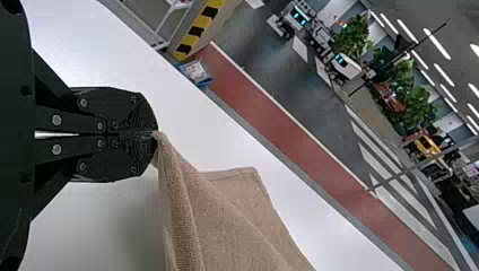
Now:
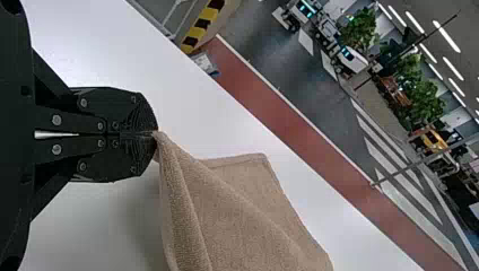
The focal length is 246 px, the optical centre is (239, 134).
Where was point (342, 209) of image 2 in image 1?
[331, 219]
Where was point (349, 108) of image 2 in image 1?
[343, 114]
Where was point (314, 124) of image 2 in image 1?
[308, 130]
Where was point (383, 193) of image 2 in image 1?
[377, 198]
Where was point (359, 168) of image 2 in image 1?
[354, 174]
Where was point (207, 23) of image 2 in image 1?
[201, 30]
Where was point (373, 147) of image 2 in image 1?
[367, 152]
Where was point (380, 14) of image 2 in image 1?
[372, 21]
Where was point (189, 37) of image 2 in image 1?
[182, 45]
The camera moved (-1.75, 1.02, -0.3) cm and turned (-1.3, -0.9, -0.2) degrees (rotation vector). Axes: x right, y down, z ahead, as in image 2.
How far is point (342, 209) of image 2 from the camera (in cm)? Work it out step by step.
In image 1: (331, 219)
Lens distortion: small
With the camera's turn undone = (331, 219) rotated by (1.3, 0.9, 0.2) degrees = (334, 214)
Disparity in x = 334 − 342 = -8 px, too small to triangulate
Estimated depth ≈ 53.6 cm
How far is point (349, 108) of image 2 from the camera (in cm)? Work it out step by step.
In image 1: (343, 114)
Lens distortion: small
With the camera's turn undone = (343, 114) rotated by (1.3, 0.9, 0.2) degrees = (348, 109)
Disparity in x = 348 − 349 = -1 px, too small to triangulate
Estimated depth ≈ 535.6 cm
